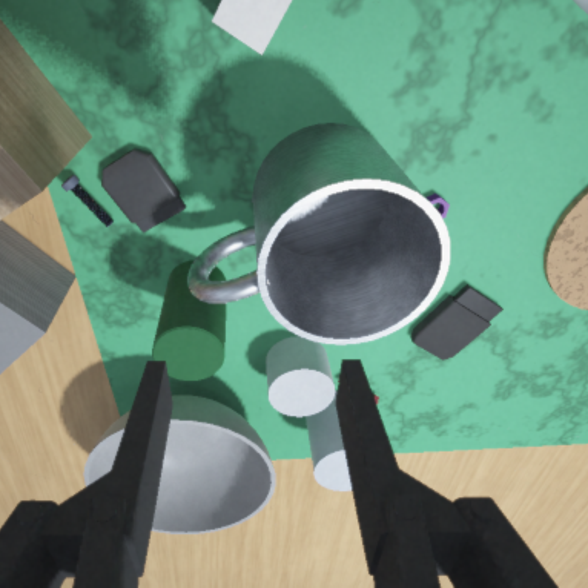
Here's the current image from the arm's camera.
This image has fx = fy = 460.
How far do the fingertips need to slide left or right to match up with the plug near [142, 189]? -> My estimate is 5.6 centimeters left.
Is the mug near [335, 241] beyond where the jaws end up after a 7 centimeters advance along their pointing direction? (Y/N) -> Y
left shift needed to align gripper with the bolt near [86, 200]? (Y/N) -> Y
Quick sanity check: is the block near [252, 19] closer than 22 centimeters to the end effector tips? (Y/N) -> Y
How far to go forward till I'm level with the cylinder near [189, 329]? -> About 7.3 centimeters, forward only.
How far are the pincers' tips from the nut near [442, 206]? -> Looks like 17.1 centimeters.
